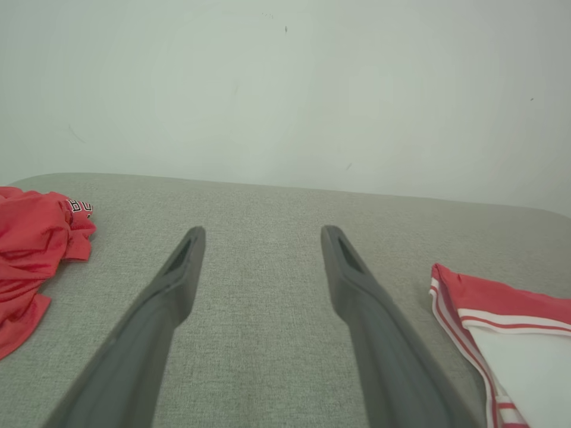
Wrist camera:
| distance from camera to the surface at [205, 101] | 56.4 cm |
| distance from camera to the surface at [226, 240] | 30.9 cm |
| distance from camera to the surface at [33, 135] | 52.9 cm |
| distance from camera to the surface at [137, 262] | 25.9 cm |
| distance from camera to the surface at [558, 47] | 61.9 cm |
